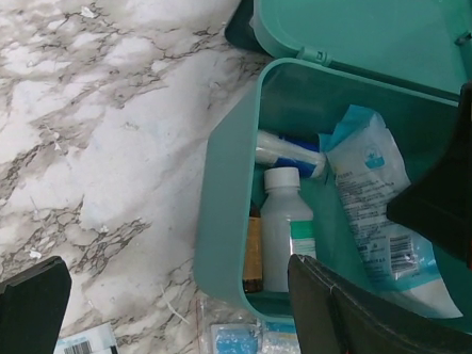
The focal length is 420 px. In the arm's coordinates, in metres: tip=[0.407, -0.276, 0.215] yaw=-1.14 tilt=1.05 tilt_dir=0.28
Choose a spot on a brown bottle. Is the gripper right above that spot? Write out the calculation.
Brown bottle: at (256, 278)
Going straight down, the gripper lands at: (124, 272)
Error right in the picture: about 0.095 m
Error up in the picture: about -0.005 m
Picture right, in the arm's axes = (cos(yaw), sin(yaw)) = (cos(-1.14), sin(-1.14)) = (0.418, -0.909)
Picture up, in the arm's axes = (-sin(yaw), cos(yaw)) = (0.909, 0.418)
Move = error right * picture right + error up * picture up = 0.095 * (0.418, -0.909) + (-0.005) * (0.909, 0.418) = (0.035, -0.088) m
Goal = tip + move = (0.407, -0.276) + (0.035, -0.088) = (0.442, -0.364) m
Distance to move = sqrt(0.035^2 + (-0.088)^2) = 0.095 m
Lined up (within 0.02 m)? 0.095 >= 0.02, so no
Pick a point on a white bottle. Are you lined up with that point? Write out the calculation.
White bottle: at (287, 216)
Going straight down, the gripper lands at: (124, 272)
Error right in the picture: about 0.120 m
Error up in the picture: about 0.043 m
Picture right, in the arm's axes = (cos(yaw), sin(yaw)) = (cos(-1.14), sin(-1.14)) = (0.418, -0.909)
Picture up, in the arm's axes = (-sin(yaw), cos(yaw)) = (0.909, 0.418)
Move = error right * picture right + error up * picture up = 0.120 * (0.418, -0.909) + 0.043 * (0.909, 0.418) = (0.089, -0.091) m
Goal = tip + move = (0.407, -0.276) + (0.089, -0.091) = (0.496, -0.367) m
Distance to move = sqrt(0.089^2 + (-0.091)^2) = 0.127 m
Lined up (within 0.02 m)? 0.127 >= 0.02, so no
